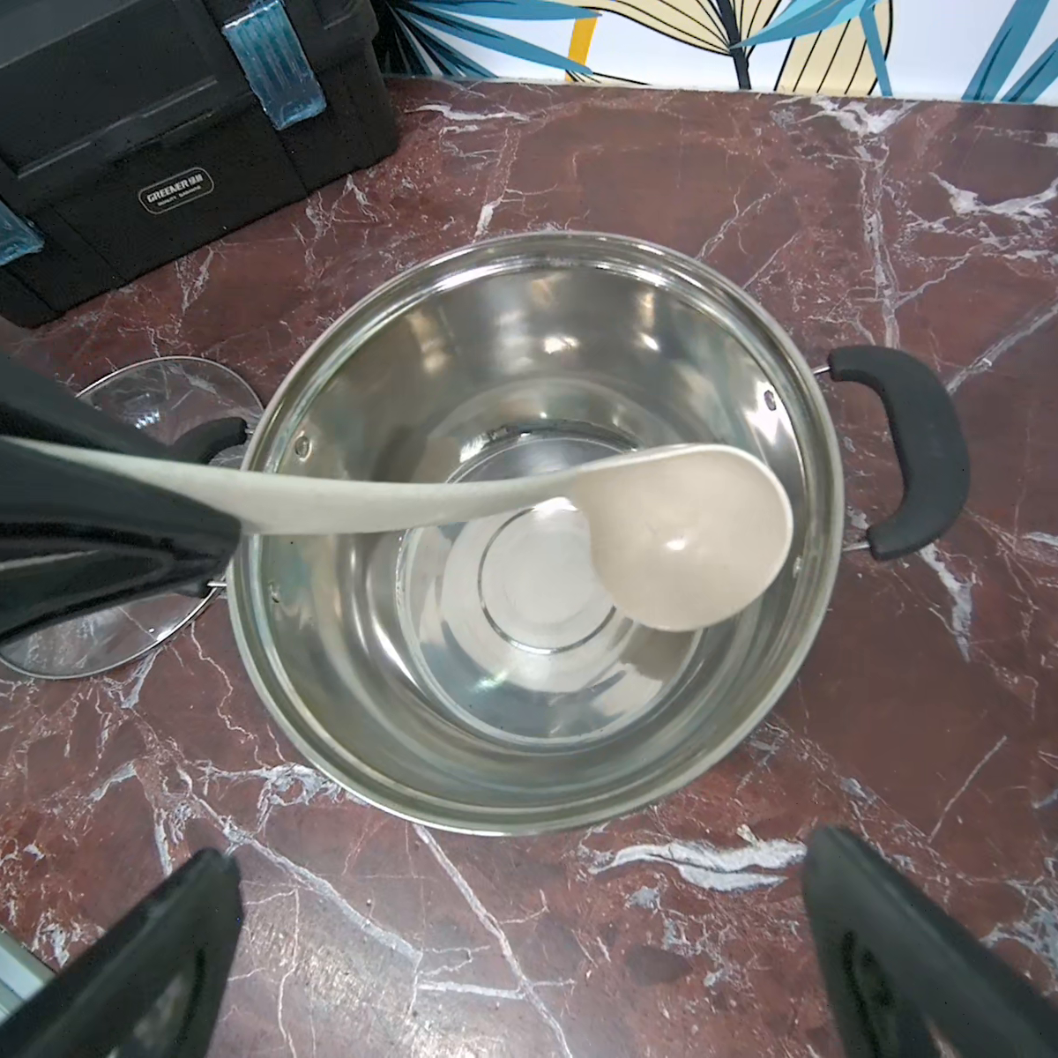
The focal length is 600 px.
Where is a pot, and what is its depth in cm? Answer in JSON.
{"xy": [447, 663], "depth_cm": 34.6}
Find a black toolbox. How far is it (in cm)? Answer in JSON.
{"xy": [77, 137], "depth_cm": 44.7}
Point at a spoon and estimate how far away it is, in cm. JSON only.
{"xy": [688, 509], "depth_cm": 25.1}
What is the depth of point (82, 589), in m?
0.12
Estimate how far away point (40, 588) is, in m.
0.12
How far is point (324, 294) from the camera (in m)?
0.50
